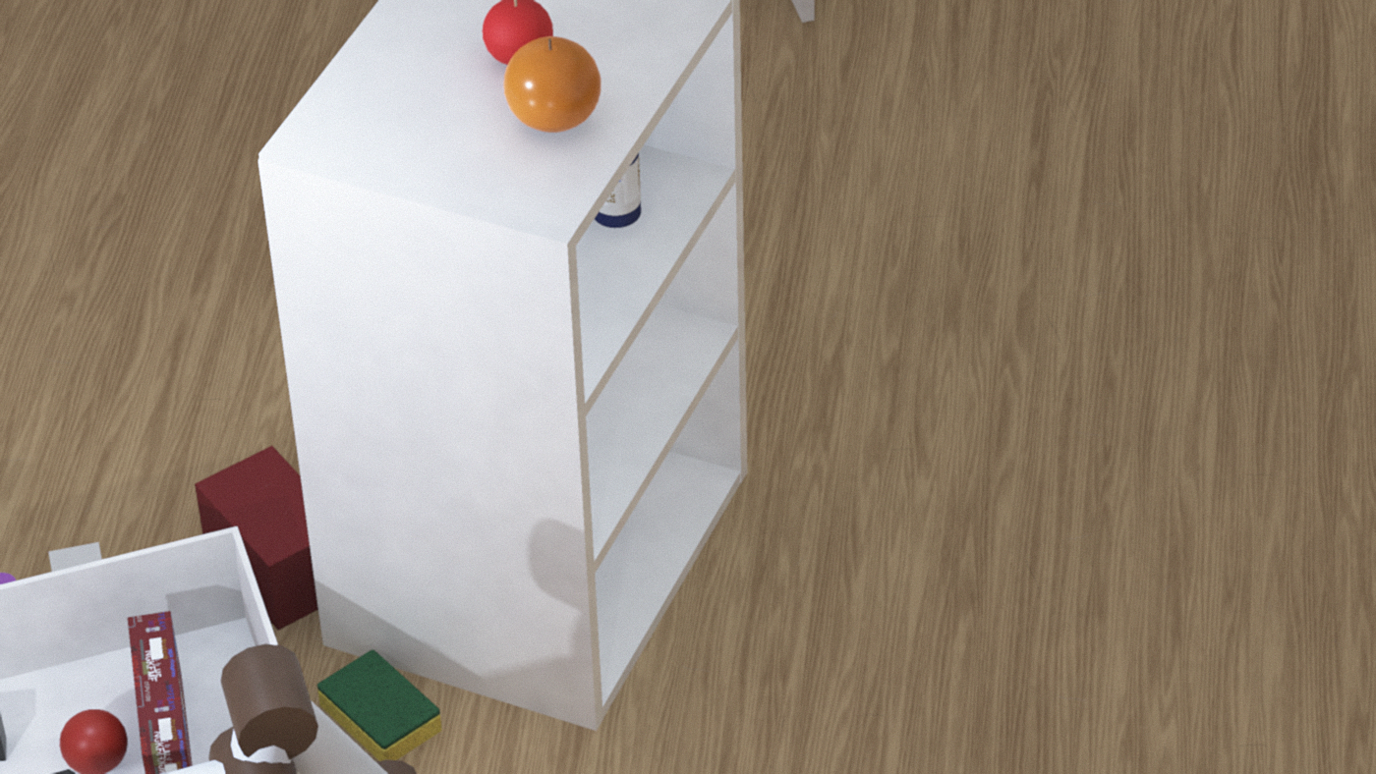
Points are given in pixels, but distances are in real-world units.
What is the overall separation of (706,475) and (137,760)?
24.61 inches

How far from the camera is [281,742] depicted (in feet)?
10.054

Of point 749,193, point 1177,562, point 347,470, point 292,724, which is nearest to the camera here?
point 292,724

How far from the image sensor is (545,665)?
3404 mm

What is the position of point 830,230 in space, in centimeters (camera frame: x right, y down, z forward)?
(14.9, -16.5, 393.2)

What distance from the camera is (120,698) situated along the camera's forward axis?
347.6cm

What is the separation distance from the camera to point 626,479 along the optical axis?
337.6 centimetres

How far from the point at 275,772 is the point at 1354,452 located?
1196 millimetres

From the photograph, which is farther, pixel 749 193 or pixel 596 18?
pixel 749 193

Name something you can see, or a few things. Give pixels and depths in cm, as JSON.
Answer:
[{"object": "box", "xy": [265, 529], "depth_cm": 350.9}]

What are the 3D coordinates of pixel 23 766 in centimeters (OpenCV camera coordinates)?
(-60.8, 34.7, 341.9)

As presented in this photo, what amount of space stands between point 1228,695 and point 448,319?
83.8cm

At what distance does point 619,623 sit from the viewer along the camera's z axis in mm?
3513

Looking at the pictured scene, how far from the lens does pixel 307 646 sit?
3522 mm

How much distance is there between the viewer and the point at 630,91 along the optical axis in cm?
316.1

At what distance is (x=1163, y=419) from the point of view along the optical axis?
371.6 cm

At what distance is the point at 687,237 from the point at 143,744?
66.0cm

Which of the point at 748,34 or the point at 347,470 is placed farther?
the point at 748,34
